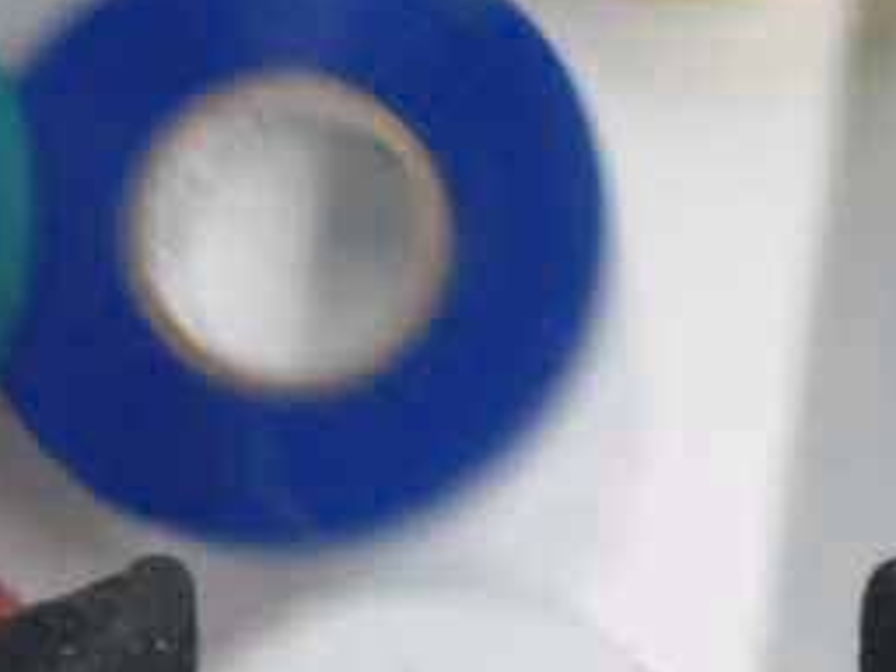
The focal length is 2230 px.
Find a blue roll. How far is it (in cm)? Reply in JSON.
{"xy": [194, 446], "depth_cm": 25.8}
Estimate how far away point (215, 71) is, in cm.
26.0
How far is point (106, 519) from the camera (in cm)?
27.6
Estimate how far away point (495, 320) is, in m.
0.256
